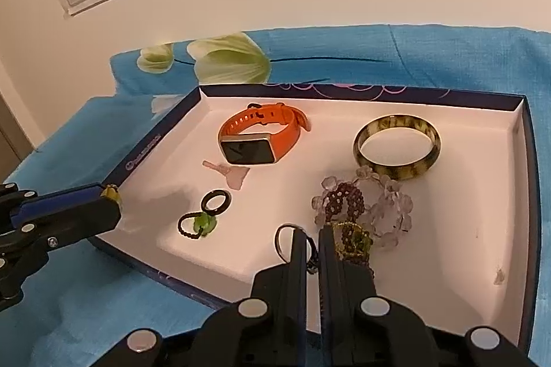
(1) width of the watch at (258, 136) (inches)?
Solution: 2.5 inches.
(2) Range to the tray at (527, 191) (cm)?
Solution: 17.3 centimeters.
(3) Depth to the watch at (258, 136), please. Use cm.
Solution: 25.6 centimeters.
